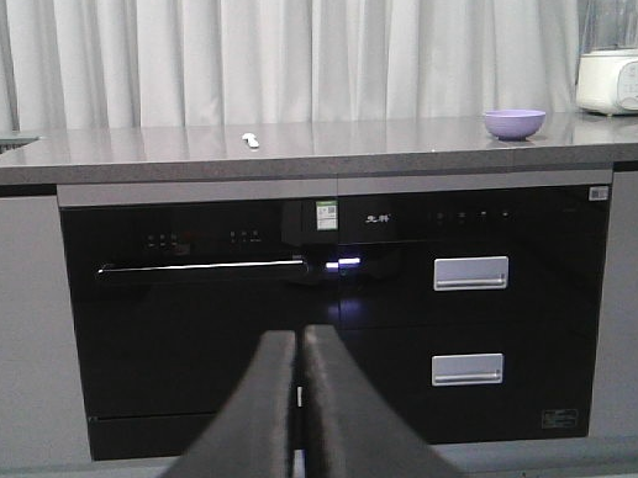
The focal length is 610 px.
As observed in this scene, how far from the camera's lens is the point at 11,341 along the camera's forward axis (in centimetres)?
132.9

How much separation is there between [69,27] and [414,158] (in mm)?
1158

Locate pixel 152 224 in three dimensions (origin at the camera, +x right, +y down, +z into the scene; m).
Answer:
(-0.352, -0.030, 1.280)

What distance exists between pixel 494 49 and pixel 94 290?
1.35 m

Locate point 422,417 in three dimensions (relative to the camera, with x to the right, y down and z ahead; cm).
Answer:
(23.3, 40.2, 141.2)

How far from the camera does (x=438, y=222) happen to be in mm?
1329

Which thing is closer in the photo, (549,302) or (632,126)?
(549,302)

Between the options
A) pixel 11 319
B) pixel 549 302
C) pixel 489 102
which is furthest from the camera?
pixel 489 102

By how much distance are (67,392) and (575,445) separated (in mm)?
1202

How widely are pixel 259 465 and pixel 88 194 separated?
127.3 cm

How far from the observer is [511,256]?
136.6cm

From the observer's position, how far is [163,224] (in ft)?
4.21

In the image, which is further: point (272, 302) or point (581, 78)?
point (581, 78)

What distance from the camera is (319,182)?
50.48 inches

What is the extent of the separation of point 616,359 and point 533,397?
0.21m

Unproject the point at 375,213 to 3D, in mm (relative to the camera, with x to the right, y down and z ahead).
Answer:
(122, -54, 1313)

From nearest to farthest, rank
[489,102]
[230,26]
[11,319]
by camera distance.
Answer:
1. [11,319]
2. [230,26]
3. [489,102]

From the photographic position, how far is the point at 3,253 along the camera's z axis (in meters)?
1.27

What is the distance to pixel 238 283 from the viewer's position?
1332 mm

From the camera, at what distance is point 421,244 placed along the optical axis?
134.2cm

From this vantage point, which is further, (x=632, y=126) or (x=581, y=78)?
(x=581, y=78)

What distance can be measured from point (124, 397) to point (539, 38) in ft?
4.99

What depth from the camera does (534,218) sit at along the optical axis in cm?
134.3
